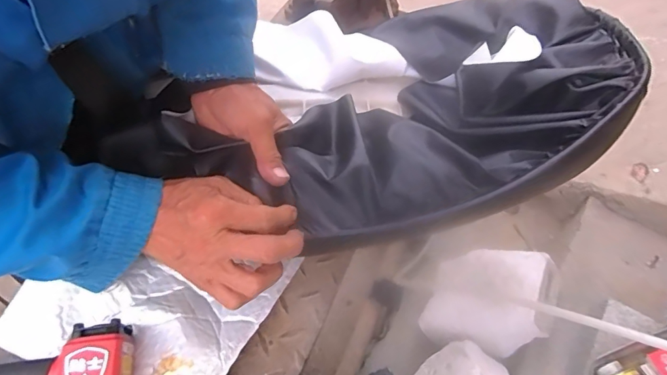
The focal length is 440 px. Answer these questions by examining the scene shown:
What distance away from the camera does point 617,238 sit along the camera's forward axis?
3.323 ft

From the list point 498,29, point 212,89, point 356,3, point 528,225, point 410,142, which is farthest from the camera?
point 528,225

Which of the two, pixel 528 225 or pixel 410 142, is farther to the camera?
pixel 528 225

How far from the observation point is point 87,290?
43.9 centimetres

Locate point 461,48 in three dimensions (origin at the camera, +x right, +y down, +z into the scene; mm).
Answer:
(153, -167, 525)

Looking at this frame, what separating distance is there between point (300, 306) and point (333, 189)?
12.9 centimetres

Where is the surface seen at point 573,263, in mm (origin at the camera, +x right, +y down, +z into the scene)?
(533, 167, 1000)

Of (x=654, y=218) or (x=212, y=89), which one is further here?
(x=654, y=218)

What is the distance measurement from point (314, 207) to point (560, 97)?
263mm

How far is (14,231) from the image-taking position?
0.321 meters

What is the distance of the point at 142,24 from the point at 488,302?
81.3cm

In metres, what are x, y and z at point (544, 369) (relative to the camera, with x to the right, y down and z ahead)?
(0.400, 0.345, 0.861)

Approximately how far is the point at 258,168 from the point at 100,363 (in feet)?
0.685

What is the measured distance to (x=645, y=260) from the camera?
992 mm

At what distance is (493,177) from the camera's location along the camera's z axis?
0.420 meters

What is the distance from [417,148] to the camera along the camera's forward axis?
0.452 metres

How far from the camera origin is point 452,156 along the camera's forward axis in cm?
44.3

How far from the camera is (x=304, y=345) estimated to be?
0.440m

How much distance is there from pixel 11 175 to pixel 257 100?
0.204 metres

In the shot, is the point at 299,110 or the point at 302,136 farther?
the point at 299,110

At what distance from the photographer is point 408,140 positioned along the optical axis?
0.460m

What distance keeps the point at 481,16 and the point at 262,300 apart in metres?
0.410

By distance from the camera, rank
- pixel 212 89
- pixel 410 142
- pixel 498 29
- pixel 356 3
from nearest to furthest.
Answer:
1. pixel 212 89
2. pixel 410 142
3. pixel 498 29
4. pixel 356 3
